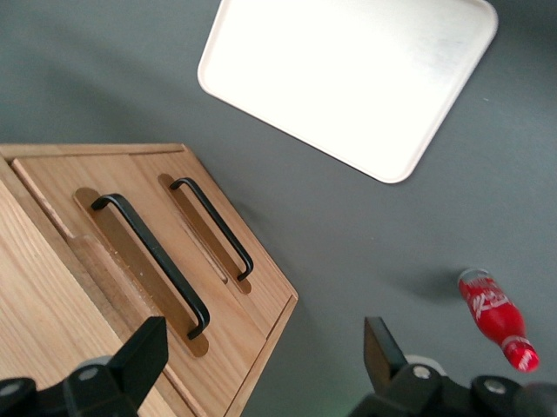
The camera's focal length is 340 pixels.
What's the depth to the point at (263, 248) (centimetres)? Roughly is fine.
60 cm
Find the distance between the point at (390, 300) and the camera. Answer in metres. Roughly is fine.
0.56 m
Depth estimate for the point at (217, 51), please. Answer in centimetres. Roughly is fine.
55 cm
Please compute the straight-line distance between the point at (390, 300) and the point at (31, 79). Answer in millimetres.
802 mm
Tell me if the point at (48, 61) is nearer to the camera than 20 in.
No
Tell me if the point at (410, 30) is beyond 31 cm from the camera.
Yes
